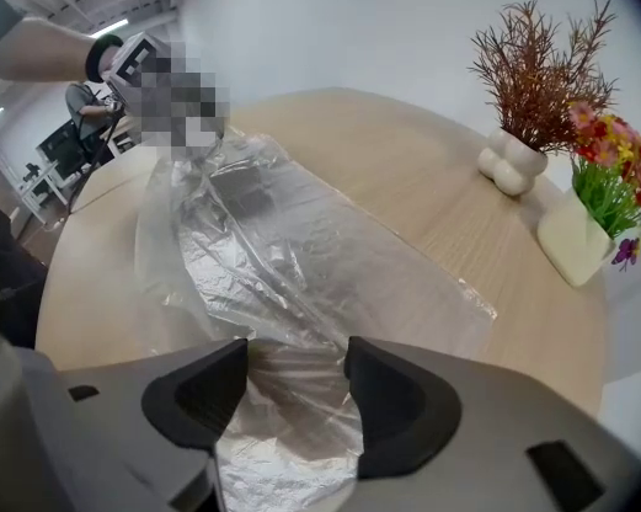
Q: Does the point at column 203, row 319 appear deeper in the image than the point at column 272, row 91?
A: No
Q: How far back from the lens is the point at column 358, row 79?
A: Approximately 58.7 centimeters
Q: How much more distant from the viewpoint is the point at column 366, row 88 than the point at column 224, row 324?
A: Approximately 47.7 centimeters
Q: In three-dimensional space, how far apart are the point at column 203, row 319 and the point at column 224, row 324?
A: Approximately 1.8 centimeters
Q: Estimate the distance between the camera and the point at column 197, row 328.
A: Approximately 11.3 centimeters
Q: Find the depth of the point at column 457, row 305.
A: Approximately 12.9 centimeters
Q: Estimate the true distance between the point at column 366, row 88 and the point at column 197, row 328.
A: Approximately 92.8 centimeters
